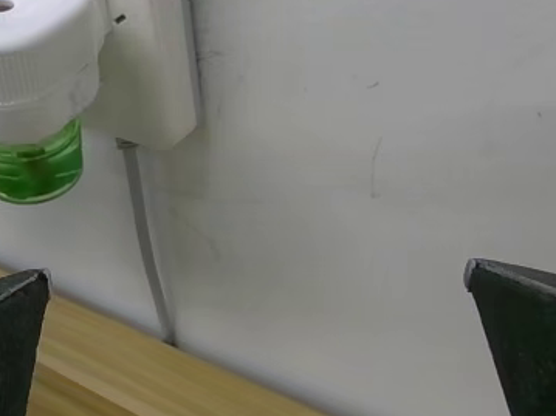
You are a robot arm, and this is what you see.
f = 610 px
<question>How distant is the heater @ [5, 25] from the point at [293, 223] in inches? Round it.</question>
<answer>7 in.</answer>
<question>So which is further, the point at [203, 226] or the heater @ [5, 25]?</question>
<answer>The point at [203, 226].</answer>
<question>please estimate depth for the point at [42, 173]
Use inches. Round it.</question>
<answer>9 in.</answer>
<question>Given the point at [34, 2] and the point at [144, 87], return the one closer to the camera.</question>
<answer>The point at [34, 2].</answer>
<question>Depth to the point at [293, 223], please. Use inches. Round it.</question>
<answer>12 in.</answer>
<question>How far is the point at [34, 2] away from the point at [401, 186] in inches? Round it.</question>
<answer>6 in.</answer>
